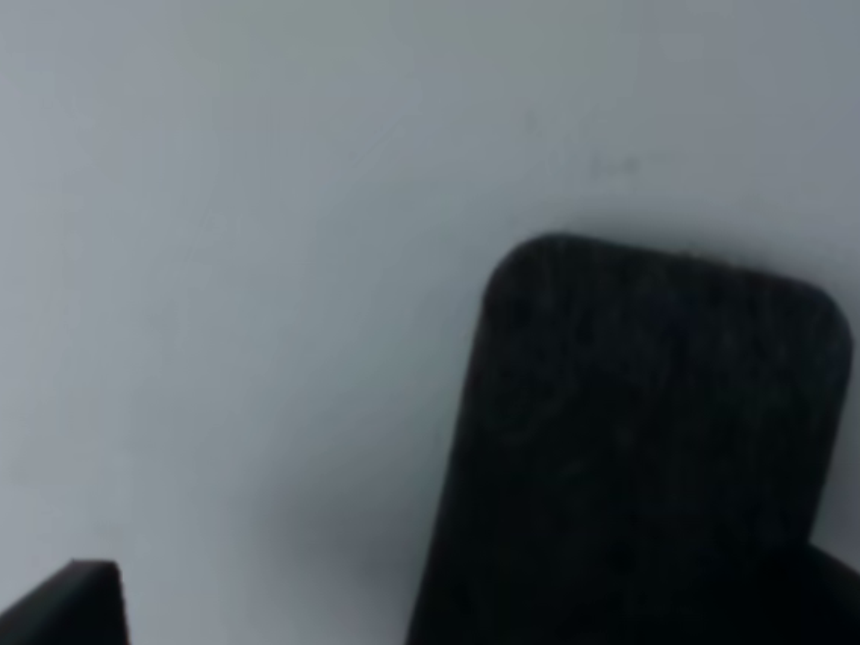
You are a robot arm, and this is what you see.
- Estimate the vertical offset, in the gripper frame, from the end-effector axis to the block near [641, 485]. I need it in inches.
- Up: 0.7 inches
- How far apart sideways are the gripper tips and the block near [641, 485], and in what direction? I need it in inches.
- Right: 0.9 inches
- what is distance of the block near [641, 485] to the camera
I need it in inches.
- 4.5 inches
